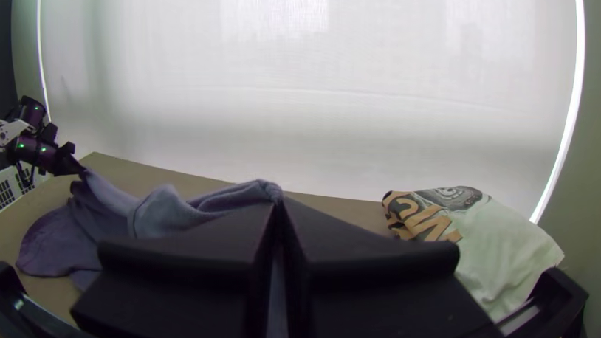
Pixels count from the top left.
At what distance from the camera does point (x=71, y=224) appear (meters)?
0.327 m.
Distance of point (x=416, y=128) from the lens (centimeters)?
Roughly 49.4 cm from the viewpoint.
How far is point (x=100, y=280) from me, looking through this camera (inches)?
Depth: 1.3 in.
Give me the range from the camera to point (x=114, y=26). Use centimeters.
The camera is 47.5 cm from point (x=114, y=26).
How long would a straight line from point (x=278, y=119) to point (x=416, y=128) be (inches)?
Roughly 11.8 in in a straight line.
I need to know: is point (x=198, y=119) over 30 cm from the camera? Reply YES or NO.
YES
